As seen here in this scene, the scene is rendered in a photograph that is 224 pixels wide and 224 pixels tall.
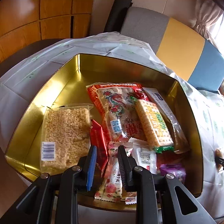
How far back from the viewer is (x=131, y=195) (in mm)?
96

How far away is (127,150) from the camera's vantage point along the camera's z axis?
0.410 ft

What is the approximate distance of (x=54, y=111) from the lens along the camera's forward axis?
5.94 inches

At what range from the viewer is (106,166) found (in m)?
0.115

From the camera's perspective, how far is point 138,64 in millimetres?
239

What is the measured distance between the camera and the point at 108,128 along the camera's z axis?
15.8 centimetres

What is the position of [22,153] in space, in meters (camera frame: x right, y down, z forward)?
(-0.131, 0.058, 0.104)

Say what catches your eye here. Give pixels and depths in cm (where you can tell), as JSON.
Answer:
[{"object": "purple packet", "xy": [174, 170], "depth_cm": 11.5}, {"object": "gold tin", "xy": [107, 68], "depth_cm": 26.0}, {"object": "white packet", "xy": [145, 157], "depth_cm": 13.0}, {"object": "counter", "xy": [21, 82], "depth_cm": 21.4}, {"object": "big clear puffed rice bar", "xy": [66, 131]}, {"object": "long dragon-print packet", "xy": [115, 106], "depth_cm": 17.8}]

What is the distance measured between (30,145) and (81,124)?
3.72 inches

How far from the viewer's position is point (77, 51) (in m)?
0.351

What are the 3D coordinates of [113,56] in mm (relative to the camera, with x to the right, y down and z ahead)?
(6, -205, 351)

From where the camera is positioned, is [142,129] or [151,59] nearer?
[142,129]

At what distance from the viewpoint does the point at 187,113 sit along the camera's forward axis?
0.610ft

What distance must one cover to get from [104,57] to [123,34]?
2.636 ft

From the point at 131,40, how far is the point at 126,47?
9.95 inches

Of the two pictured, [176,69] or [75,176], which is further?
[176,69]

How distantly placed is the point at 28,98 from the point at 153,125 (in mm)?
264

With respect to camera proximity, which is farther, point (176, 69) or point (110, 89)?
point (176, 69)
